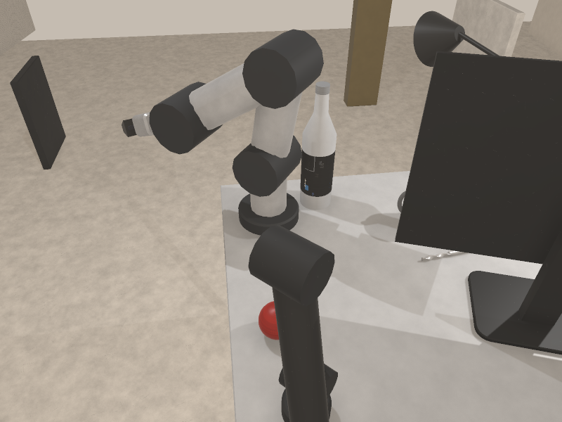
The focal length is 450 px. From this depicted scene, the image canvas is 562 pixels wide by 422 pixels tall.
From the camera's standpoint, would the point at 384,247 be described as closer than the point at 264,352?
No

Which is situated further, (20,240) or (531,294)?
(20,240)

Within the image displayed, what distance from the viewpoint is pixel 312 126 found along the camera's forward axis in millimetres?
959

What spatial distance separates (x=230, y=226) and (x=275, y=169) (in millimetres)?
212

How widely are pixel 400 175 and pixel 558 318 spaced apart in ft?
1.686

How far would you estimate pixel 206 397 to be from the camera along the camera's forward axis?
1670 mm

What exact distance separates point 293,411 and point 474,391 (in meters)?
0.388

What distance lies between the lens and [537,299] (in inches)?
30.52

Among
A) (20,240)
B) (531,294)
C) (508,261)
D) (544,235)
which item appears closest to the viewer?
(544,235)

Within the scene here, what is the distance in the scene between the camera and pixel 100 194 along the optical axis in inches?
104.51

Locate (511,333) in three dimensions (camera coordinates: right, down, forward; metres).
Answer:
(0.408, 0.217, 0.790)

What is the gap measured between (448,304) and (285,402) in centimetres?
38.1

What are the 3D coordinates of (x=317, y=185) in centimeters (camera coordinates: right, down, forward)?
(8.5, -5.9, 103.2)

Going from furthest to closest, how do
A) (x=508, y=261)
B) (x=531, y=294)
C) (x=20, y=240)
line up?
(x=20, y=240), (x=508, y=261), (x=531, y=294)

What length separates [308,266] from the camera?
1.304 feet

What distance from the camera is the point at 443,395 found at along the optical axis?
0.710 metres

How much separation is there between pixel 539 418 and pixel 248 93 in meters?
0.710

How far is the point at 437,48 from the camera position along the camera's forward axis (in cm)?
117.7

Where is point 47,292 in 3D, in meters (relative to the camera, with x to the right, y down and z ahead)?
(-1.078, 0.378, 2.059)

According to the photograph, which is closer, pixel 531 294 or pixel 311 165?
pixel 531 294

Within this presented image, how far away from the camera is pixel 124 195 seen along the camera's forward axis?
2.650 m

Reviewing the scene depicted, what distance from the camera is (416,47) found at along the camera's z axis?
1194mm

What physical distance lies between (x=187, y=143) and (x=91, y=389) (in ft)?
4.167
